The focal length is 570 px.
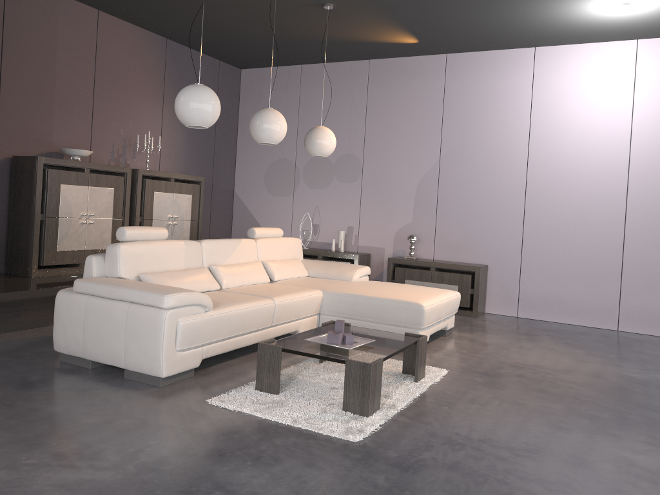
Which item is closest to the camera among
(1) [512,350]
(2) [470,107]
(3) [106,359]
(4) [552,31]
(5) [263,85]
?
(3) [106,359]

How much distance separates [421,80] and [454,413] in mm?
4728

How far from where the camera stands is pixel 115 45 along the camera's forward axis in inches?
243

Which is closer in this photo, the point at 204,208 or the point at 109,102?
the point at 109,102

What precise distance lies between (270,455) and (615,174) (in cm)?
498

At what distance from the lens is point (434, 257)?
22.3 feet

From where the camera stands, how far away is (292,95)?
7.76m

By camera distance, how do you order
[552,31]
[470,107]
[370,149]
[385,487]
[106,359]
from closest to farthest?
1. [385,487]
2. [106,359]
3. [552,31]
4. [470,107]
5. [370,149]

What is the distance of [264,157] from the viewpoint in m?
7.95

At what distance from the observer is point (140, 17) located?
6.11m

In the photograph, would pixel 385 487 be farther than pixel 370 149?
No

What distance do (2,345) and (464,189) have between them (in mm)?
4846

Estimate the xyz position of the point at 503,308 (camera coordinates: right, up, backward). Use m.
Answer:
(1.95, -1.00, -6.42)

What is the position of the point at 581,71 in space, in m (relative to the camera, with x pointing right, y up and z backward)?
(2.68, 1.57, -6.09)

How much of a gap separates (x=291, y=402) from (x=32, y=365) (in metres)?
1.65

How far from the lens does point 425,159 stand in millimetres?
6872

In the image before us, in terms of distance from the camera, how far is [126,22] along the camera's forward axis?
6.30 meters

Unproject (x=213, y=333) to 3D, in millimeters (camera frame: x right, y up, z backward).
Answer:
(-715, -702, -3510)

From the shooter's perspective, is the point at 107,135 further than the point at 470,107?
No

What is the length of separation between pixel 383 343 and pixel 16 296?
2.81 m

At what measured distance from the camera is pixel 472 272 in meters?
6.48

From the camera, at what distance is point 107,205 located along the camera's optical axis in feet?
18.7

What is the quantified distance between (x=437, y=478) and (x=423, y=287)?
2.93 m
